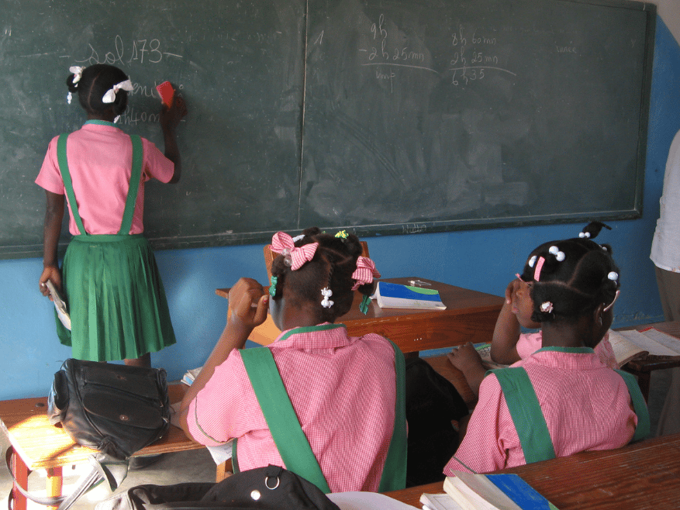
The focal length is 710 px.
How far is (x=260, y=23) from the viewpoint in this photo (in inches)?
126

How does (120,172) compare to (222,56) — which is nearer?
(120,172)

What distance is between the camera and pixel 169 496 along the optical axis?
1.01 m

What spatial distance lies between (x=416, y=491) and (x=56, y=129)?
2261mm

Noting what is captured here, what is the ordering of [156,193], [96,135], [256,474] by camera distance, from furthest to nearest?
[156,193]
[96,135]
[256,474]

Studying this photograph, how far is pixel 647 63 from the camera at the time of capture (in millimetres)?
4479

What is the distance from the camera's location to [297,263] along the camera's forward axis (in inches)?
58.5

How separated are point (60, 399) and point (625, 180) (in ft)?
12.6

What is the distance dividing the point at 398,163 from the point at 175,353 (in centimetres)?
152

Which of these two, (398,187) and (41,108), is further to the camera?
(398,187)

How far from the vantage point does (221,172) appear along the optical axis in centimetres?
326

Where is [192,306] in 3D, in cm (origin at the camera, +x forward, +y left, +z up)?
(332, 69, -24)

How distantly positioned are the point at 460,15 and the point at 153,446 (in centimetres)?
284

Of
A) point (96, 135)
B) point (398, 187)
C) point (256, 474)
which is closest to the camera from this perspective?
point (256, 474)

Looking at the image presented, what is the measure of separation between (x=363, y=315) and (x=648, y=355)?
95 centimetres

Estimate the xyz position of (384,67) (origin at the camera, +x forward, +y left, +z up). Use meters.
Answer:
(3.62, -0.23, 0.96)

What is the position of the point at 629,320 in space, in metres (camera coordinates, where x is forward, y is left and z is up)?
(4.75, -1.94, -0.44)

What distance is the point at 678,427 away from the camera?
113 inches

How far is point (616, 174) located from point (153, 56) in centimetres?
302

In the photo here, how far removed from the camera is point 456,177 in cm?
398

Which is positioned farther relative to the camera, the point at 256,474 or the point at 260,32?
the point at 260,32

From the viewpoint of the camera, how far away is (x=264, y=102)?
330 cm

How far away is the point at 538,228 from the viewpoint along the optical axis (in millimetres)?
4331
